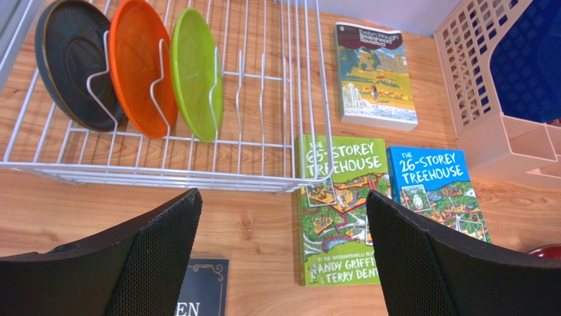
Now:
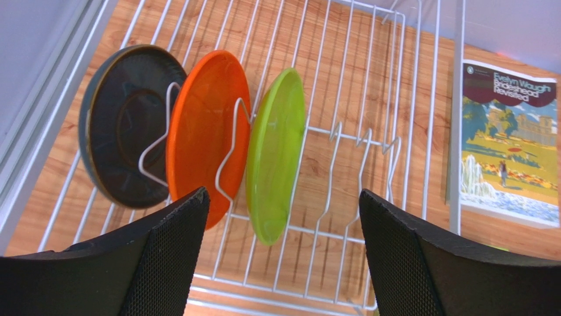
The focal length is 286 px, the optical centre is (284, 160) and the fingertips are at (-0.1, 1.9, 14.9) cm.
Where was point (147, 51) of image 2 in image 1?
[75, 4]
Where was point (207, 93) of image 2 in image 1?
[132, 35]
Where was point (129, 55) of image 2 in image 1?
[62, 6]
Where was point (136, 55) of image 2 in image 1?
[67, 7]
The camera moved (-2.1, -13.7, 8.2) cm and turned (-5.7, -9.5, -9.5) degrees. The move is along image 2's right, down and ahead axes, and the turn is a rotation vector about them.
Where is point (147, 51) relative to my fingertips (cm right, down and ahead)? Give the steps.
Match in image 1: (75, 4)
Lens distortion: small
Corrected for the turn = (75, 4) rotated by (5.7, 9.5, 9.5) degrees = (159, -46)
Shift in y = -46 - 51 = -97 px
Pixels from centre = -46 - 160 = -206 px
Depth = (focal length * move down - pixels from centre * move ahead) / shift = (286 * (-13.7) - (-206) * 8.2) / (-97) = (-3918.2 - (-1689.2)) / (-97) = -2229 / (-97) = 23.0 cm
Right of the camera ≈ -11.2 cm
Down from the camera ≈ -8.9 cm
Offset = (right, down, depth) - fingertips = (-11.2, -8.9, 23.0) - (-0.1, 1.9, 14.9) = (-11.1, -10.8, 8.1) cm
Would the fingertips close on that exact spot? no
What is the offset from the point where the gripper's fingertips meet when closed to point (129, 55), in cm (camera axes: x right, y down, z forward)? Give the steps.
Match in image 1: (62, 6)
Lens distortion: small
Corrected for the turn = (62, 6) rotated by (5.7, 9.5, 9.5) degrees = (147, -45)
Shift in y = -45 - 55 = -100 px
Pixels from centre = -45 - 160 = -205 px
Depth = (focal length * move down - pixels from centre * move ahead) / shift = (286 * (-13.7) - (-205) * 8.2) / (-100) = (-3918.2 - (-1681)) / (-100) = -2237.2 / (-100) = 22.4 cm
Right of the camera ≈ -12.3 cm
Down from the camera ≈ -8.3 cm
Offset = (right, down, depth) - fingertips = (-12.3, -8.3, 22.4) - (-0.1, 1.9, 14.9) = (-12.2, -10.2, 7.5) cm
Would the fingertips close on that exact spot? no
